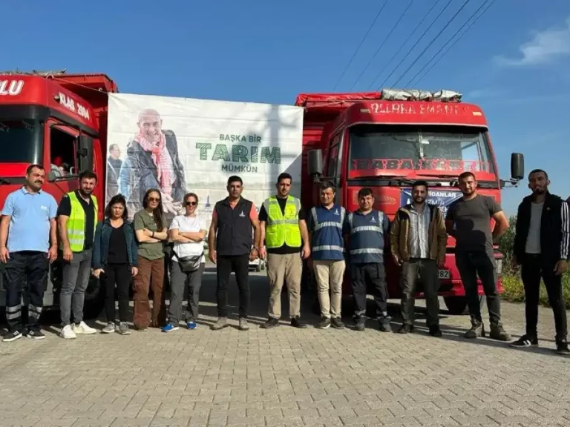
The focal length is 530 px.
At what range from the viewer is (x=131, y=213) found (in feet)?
25.3

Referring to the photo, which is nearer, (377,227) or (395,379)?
(395,379)

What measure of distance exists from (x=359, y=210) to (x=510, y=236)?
54.6 ft

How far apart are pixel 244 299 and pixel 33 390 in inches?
129

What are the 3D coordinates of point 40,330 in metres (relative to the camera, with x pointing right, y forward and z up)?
(-2.97, 6.29, -1.43)

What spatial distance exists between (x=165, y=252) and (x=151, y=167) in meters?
1.41

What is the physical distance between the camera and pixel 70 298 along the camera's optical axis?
6.43 meters

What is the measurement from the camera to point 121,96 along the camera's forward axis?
7.88m

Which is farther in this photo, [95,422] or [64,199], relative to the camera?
[64,199]

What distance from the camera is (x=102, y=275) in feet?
23.5

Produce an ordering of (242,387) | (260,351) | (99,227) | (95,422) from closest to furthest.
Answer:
(95,422) < (242,387) < (260,351) < (99,227)

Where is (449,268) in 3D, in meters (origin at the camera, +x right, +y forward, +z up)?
(2.18, 7.27, -0.73)

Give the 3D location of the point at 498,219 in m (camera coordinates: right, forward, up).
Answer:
(2.65, 6.87, -0.08)

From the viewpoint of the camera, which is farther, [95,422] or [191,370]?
[191,370]

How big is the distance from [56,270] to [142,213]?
1.29 metres

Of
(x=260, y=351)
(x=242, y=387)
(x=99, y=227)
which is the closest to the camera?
(x=242, y=387)

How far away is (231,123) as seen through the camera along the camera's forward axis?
8165mm

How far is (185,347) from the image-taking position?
582cm

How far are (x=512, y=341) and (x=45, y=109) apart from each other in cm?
642

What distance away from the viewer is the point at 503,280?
43.0 feet

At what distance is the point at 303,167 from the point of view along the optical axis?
353 inches

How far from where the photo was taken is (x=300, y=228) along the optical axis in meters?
7.17

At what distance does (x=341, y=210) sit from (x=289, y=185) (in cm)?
77
